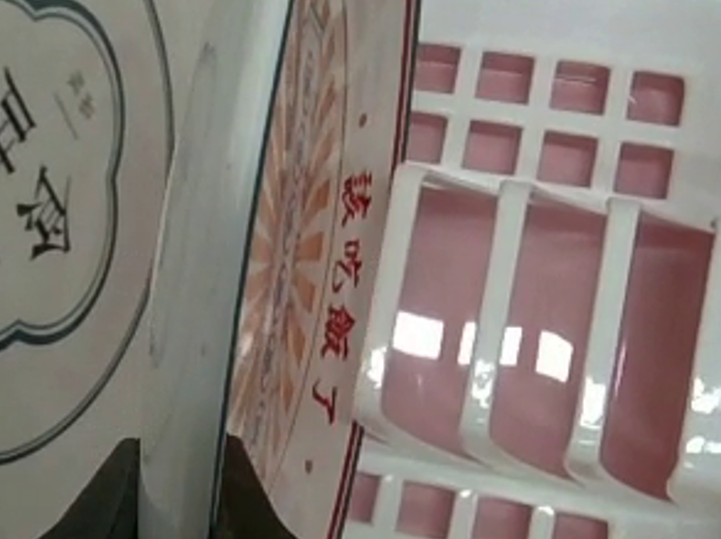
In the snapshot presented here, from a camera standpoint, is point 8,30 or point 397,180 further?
point 397,180

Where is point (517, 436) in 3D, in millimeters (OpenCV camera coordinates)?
(36, 39, 230)

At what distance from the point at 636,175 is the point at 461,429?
88 millimetres

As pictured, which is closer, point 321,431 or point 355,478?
point 321,431

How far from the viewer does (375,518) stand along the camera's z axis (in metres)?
0.26

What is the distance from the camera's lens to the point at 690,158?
270mm

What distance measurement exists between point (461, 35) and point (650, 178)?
2.50 inches

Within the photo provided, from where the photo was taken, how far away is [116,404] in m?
0.23

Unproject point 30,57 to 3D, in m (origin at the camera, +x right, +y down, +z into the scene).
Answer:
(-0.064, -0.041, 0.184)

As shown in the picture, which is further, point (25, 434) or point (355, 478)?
point (355, 478)

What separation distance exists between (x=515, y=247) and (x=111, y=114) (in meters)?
0.09

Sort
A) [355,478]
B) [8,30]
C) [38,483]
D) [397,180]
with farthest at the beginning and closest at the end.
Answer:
[355,478] > [397,180] > [38,483] > [8,30]

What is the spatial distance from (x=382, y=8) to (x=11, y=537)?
0.13 metres

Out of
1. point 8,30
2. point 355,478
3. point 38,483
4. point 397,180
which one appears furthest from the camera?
point 355,478

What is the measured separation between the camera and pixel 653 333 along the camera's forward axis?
0.775 feet

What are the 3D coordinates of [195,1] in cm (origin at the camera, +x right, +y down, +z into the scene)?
(-4.0, -6.4, 23.5)

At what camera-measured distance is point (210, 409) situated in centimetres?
9.7

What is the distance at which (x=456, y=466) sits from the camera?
25.9 centimetres

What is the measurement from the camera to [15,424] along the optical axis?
0.19 meters

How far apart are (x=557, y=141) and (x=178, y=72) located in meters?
0.10

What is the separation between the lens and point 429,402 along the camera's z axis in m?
0.23

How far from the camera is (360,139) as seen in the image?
0.20m
